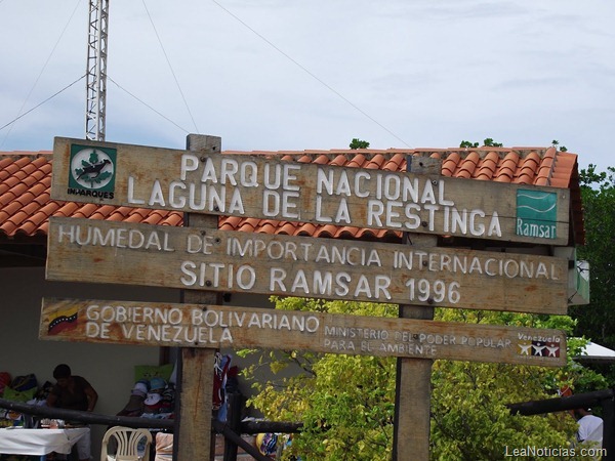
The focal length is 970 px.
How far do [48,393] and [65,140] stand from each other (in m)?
6.81

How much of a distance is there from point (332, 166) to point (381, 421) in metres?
1.84

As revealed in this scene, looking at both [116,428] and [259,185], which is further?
[116,428]

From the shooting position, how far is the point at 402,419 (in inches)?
232

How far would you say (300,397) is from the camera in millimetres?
7785

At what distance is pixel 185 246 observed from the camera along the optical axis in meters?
5.71

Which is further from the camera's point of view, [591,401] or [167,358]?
[167,358]

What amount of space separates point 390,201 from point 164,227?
4.64ft

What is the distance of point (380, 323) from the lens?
19.3 feet

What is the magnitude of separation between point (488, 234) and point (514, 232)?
177 millimetres

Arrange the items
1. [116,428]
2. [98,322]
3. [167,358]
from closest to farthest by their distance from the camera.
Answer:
[98,322] < [116,428] < [167,358]

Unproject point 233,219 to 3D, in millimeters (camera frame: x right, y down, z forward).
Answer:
(-819, -119, 10672)

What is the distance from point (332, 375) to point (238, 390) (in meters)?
4.53

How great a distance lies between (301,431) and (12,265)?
667 cm

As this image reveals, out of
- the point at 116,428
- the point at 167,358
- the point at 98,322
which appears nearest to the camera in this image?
the point at 98,322

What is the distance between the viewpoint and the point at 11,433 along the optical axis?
32.9 ft

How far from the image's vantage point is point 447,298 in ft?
19.8

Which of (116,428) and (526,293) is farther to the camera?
(116,428)

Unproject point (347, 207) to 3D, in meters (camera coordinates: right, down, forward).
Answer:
(0.25, -0.14, 6.01)

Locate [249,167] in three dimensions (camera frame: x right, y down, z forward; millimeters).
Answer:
(-352, -384, 5895)

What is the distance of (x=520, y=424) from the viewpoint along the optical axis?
21.5 ft

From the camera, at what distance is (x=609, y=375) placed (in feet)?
79.2

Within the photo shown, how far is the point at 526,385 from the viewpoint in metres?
7.26
